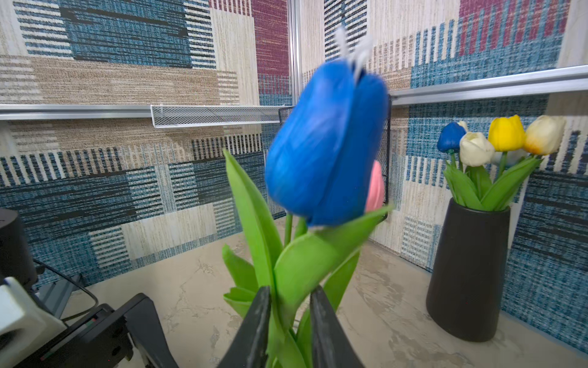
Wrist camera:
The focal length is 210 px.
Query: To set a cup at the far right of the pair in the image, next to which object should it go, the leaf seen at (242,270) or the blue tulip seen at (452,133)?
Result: the blue tulip
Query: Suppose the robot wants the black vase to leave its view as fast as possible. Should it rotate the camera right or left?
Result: left
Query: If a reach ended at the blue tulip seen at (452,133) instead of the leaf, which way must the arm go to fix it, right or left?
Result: left
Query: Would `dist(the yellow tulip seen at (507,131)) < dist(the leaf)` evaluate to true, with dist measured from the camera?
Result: no
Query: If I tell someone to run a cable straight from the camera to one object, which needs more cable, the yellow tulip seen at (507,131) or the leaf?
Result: the yellow tulip
